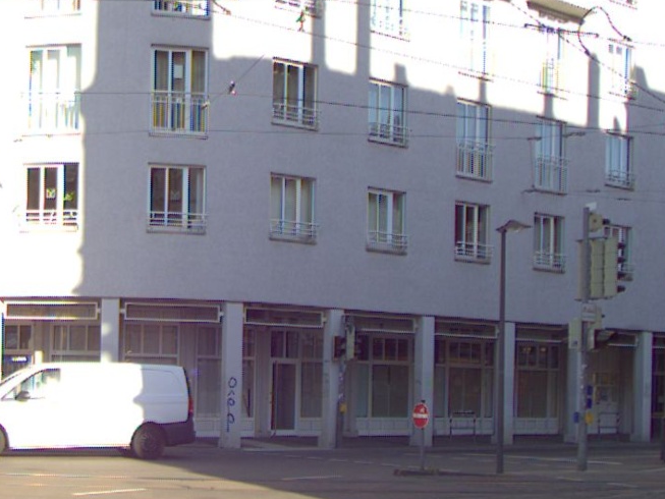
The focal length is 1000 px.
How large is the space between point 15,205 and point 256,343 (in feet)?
26.7

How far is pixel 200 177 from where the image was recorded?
2456cm

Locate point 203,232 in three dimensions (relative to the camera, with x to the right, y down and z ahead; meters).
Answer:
(-3.12, -0.42, 24.36)

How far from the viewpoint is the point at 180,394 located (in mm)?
19885

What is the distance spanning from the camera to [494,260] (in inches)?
1209

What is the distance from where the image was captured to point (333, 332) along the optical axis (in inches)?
1028

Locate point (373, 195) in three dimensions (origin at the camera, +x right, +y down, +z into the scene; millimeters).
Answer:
(960, -1341, 27856)

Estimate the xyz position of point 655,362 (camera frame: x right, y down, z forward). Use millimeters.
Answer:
(11870, 4252, 41334)

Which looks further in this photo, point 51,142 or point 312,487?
point 51,142

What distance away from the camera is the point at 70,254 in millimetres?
23446

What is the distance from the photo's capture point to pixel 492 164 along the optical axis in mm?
30826

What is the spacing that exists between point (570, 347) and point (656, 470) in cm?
1701

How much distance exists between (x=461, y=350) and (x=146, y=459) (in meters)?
22.8

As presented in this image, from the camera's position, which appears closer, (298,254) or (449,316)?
(298,254)

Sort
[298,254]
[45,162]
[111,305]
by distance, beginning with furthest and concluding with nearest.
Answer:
[45,162] > [298,254] > [111,305]

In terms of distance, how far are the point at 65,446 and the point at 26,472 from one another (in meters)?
3.71

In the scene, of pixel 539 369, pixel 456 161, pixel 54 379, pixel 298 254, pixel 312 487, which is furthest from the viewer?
pixel 539 369

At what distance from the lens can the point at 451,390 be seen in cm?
3400

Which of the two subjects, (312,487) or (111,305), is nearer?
(312,487)

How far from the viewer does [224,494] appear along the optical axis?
948 cm

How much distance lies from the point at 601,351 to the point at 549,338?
9.55ft

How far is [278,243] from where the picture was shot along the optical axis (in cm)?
2542

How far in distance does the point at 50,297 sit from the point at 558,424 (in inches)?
639
